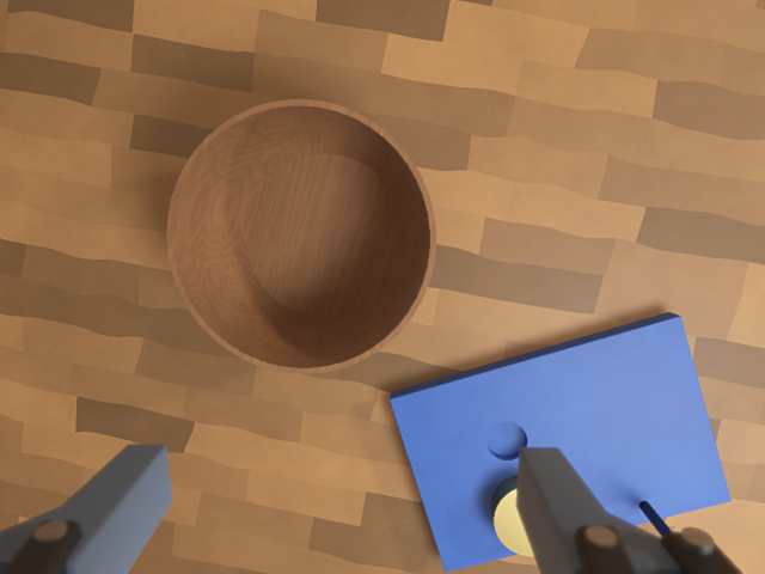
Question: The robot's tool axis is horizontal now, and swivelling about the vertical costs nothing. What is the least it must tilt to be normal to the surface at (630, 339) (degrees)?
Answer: 89

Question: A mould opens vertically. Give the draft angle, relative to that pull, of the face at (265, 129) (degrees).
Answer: 5

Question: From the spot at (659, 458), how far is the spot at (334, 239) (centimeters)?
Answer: 27.5

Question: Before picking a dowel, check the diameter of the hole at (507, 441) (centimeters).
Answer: 2.9

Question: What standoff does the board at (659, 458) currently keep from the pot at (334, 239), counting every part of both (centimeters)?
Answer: 5.4

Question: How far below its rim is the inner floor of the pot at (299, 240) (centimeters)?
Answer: 8.4

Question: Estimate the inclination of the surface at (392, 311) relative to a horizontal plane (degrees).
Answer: 79

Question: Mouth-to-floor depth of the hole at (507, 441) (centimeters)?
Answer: 0.9

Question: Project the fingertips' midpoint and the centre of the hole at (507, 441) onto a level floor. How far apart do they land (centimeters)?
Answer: 12.3

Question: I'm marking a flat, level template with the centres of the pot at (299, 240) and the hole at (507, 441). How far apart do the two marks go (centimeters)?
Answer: 19.4

